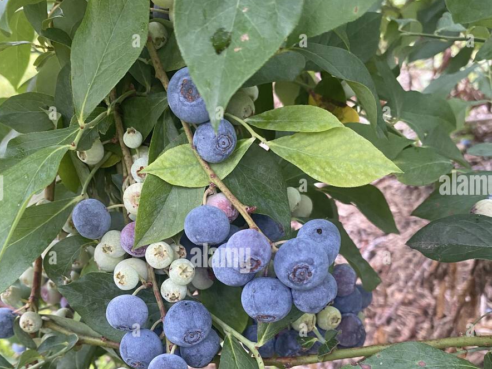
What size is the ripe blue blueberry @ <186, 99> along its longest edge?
16 millimetres
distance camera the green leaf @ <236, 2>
231 millimetres
